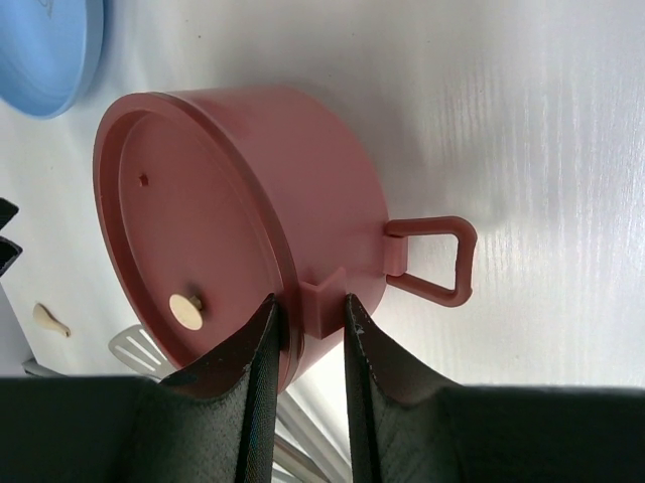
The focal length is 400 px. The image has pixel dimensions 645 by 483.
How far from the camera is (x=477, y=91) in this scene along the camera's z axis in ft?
0.570

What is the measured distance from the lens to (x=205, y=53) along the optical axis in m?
0.241

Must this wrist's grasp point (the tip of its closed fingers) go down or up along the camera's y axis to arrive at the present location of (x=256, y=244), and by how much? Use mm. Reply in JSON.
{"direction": "up", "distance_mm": 20}

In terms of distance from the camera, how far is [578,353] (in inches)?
7.61

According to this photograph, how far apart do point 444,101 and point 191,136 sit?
0.375 ft

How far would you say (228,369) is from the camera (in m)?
0.079

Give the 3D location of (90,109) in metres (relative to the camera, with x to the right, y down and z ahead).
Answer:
(-0.189, -0.111, 0.319)

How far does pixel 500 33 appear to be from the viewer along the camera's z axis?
0.162m

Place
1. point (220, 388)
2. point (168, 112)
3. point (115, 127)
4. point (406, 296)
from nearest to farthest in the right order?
point (220, 388) < point (168, 112) < point (115, 127) < point (406, 296)

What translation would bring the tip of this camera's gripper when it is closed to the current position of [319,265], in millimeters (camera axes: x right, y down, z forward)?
(3, -13, -13)

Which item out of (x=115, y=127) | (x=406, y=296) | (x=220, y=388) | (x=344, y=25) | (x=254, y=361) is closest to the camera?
(x=220, y=388)

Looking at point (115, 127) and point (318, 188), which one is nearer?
point (318, 188)

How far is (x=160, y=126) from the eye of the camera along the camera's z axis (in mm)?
160

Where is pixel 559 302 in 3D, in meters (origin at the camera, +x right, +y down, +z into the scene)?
(0.115, 0.028, 0.189)

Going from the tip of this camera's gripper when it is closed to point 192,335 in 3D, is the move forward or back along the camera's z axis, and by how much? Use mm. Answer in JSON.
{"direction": "forward", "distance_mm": 59}

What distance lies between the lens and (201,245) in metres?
0.173

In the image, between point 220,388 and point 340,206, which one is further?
point 340,206

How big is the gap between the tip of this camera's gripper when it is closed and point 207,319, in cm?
7.0

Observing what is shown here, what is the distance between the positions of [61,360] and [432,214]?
59.4 cm

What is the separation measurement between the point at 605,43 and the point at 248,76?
17.3 cm

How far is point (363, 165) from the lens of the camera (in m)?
0.165

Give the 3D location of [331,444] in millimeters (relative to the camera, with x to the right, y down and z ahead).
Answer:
(7, 163, 321)

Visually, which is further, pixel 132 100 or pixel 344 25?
pixel 344 25

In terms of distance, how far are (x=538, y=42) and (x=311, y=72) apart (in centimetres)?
10.8

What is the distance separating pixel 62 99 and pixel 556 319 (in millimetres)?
387

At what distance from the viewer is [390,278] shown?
0.584ft
